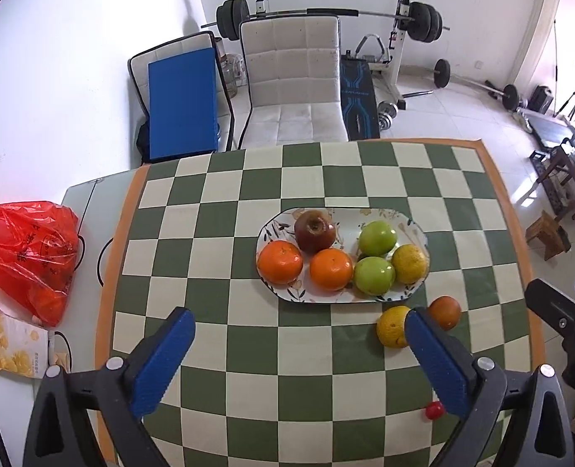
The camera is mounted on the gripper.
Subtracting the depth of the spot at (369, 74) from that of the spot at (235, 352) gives -1132 millimeters.
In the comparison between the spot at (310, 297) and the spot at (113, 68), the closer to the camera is the spot at (310, 297).
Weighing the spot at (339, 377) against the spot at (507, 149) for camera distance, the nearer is the spot at (339, 377).
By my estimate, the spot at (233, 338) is 360 millimeters from the camera.
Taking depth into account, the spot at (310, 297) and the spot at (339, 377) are 128 millimeters apart.
